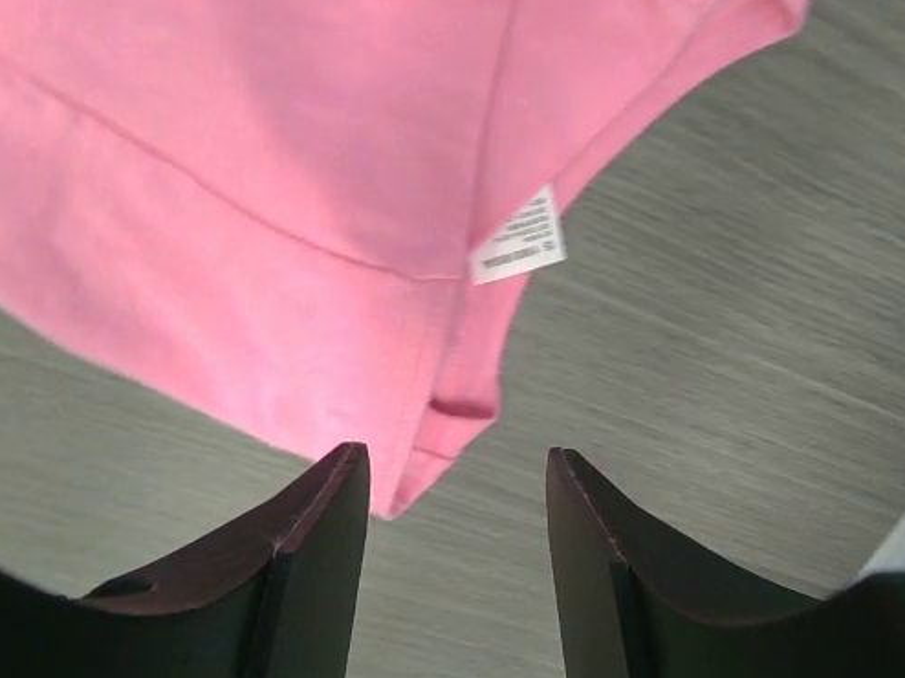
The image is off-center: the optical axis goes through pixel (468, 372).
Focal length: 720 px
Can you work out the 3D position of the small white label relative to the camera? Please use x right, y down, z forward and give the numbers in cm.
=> (2.0, -4.2, 23.3)
